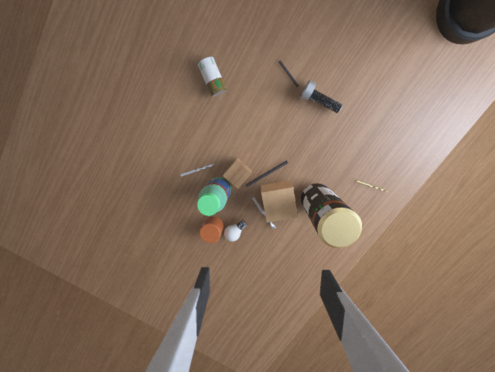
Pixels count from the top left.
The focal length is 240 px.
Prompt: To center the driver bit near (267, 173) on the gripper's axis, what sideways and vertical motion is required? Give it in millimeters. Number only. Count right and down as positive.
Response: (20, -18)

Prompt: from the fingertips, is the bulb under 200 millimetres away
Response: no

Prompt: If the gripper moves 100 millimetres in the direction it points, is it still short of the block near (237, 173), or not?
Response: yes

